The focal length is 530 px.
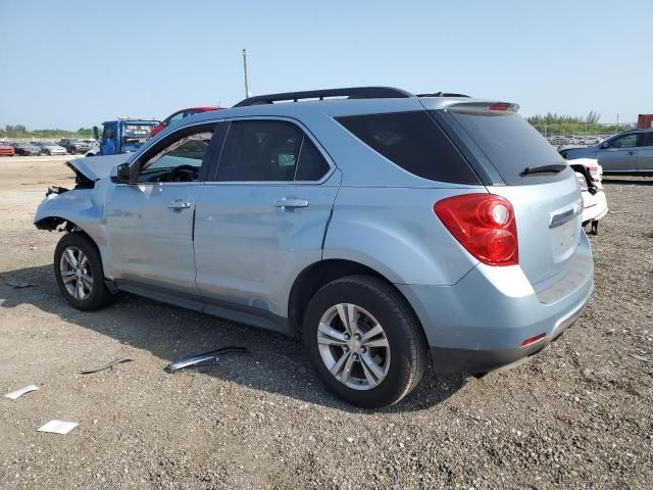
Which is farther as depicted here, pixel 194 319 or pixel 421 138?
pixel 194 319

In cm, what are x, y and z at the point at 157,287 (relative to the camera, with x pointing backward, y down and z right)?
(-436, 35, -138)

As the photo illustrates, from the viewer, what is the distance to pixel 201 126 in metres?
4.14

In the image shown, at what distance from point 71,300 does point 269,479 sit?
3402mm

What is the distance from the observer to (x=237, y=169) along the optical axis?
12.4 ft

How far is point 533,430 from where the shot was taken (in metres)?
2.93

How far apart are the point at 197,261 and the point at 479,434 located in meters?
2.26

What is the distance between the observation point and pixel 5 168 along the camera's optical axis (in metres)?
29.6

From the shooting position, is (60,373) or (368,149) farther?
(60,373)

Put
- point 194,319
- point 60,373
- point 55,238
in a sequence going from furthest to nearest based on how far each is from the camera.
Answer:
point 55,238 → point 194,319 → point 60,373

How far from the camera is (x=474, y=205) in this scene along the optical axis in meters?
2.70

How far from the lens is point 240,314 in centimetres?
379

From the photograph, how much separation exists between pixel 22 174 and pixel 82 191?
24490 mm

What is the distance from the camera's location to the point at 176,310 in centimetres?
511

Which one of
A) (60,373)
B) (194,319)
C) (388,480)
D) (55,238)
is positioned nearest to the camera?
(388,480)

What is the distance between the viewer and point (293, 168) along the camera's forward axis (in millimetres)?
3449

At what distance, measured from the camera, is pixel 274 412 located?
3.19 meters

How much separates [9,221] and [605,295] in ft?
35.6

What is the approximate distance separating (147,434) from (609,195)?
548 inches

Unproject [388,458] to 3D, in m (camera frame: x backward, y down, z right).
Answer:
(-2.71, 1.09, 0.31)

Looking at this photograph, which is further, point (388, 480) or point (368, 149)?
point (368, 149)

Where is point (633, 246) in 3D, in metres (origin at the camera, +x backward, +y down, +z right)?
(-7.26, 0.02, 4.19)

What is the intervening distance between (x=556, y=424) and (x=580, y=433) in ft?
0.43
